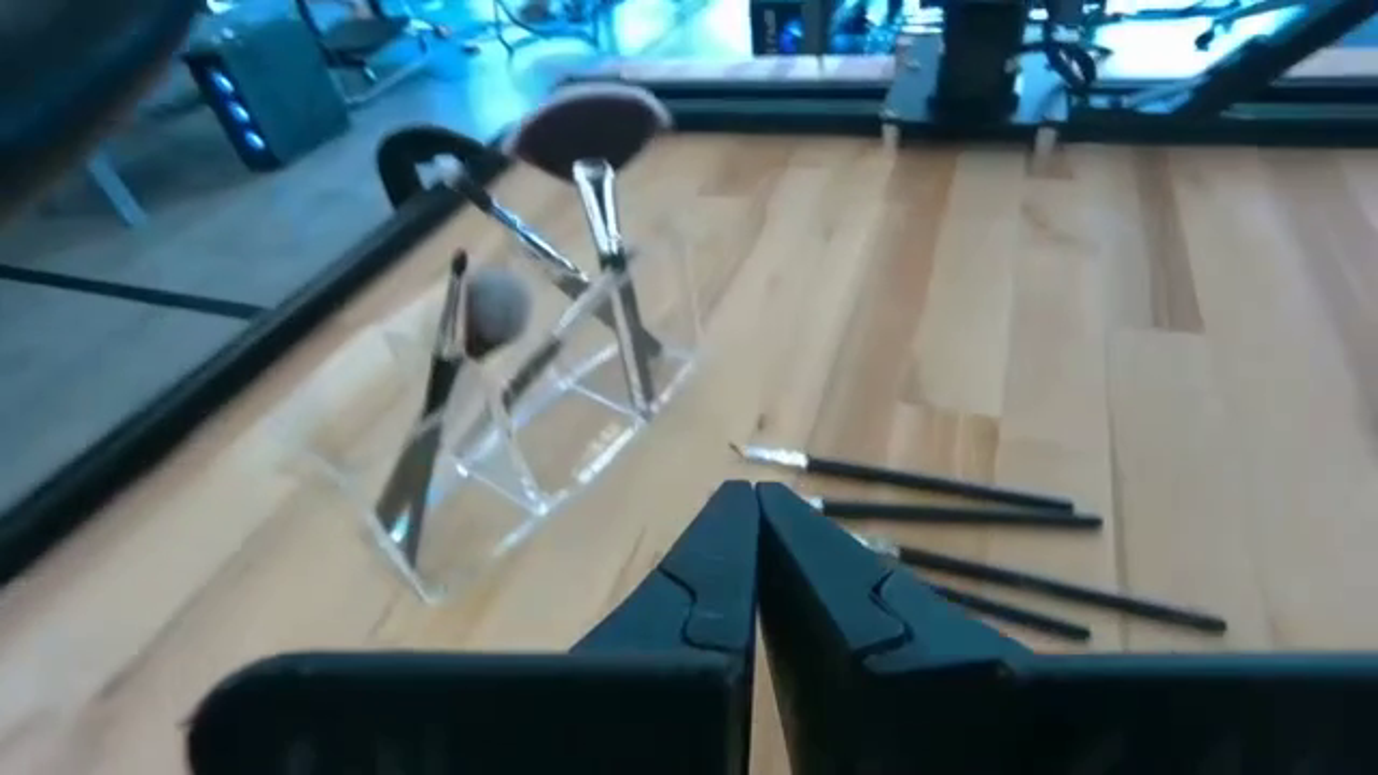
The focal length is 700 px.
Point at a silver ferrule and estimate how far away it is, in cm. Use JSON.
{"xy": [595, 179], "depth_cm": 32.6}
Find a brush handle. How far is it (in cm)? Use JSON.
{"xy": [825, 466], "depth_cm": 29.8}
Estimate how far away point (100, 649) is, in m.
0.281
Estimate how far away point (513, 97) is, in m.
3.366
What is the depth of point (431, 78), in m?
3.811
